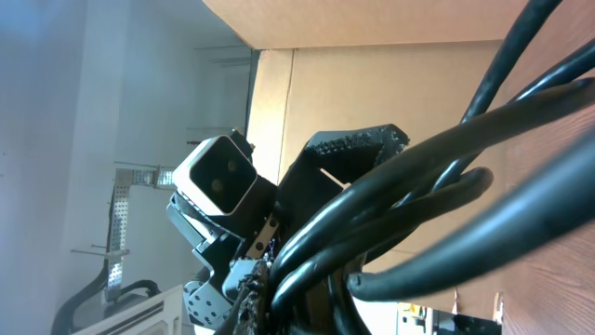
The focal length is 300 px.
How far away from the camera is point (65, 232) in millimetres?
1900

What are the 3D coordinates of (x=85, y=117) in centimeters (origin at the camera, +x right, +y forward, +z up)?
(-139.1, 198.1, 32.2)

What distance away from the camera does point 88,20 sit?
6.465 ft

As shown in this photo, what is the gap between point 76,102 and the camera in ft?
6.296

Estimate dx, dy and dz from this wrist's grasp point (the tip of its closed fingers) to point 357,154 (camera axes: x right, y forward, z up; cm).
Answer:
(4.5, 12.4, 4.3)

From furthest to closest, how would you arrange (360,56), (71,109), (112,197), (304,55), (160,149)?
(160,149), (112,197), (71,109), (304,55), (360,56)

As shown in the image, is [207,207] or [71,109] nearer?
[207,207]

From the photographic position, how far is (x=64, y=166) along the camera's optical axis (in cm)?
189.6

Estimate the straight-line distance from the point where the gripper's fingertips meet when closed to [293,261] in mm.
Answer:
27

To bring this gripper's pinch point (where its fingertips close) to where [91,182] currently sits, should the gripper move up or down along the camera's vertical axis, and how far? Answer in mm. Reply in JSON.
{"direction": "down", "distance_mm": 78}

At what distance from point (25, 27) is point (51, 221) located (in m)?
1.308

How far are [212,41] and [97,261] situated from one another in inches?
91.94

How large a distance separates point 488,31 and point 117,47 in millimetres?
2348

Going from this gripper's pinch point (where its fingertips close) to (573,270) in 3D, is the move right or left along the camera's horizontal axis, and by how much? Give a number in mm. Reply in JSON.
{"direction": "right", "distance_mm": 451}

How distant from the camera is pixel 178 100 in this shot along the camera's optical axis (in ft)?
9.287

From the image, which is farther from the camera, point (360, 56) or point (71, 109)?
point (71, 109)

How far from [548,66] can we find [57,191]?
2.432m

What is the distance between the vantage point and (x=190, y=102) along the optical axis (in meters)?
3.000

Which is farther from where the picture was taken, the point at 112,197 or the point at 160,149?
the point at 160,149

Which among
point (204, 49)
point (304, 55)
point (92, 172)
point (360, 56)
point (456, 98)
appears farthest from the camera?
point (204, 49)

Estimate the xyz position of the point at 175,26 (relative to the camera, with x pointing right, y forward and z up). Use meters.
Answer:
(-1.082, 2.707, 1.262)

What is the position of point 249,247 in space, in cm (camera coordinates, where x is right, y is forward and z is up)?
(-3.2, 21.2, -5.7)

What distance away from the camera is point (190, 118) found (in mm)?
3005

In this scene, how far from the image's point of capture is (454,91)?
0.882 meters

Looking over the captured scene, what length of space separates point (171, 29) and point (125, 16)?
47.2 cm

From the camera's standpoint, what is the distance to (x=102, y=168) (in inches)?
82.95

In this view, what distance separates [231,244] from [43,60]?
2.445 m
